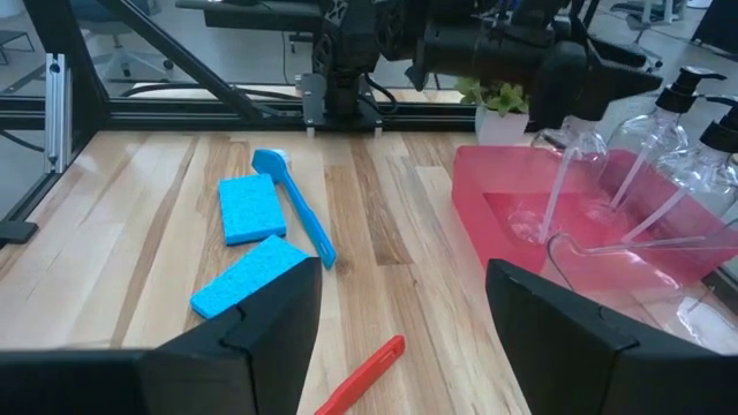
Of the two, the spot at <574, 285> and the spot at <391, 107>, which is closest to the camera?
the spot at <574, 285>
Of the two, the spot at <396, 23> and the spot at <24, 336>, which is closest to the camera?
the spot at <24, 336>
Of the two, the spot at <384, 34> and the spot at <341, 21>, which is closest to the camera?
the spot at <384, 34>
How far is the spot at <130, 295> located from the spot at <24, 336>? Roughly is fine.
~3 in
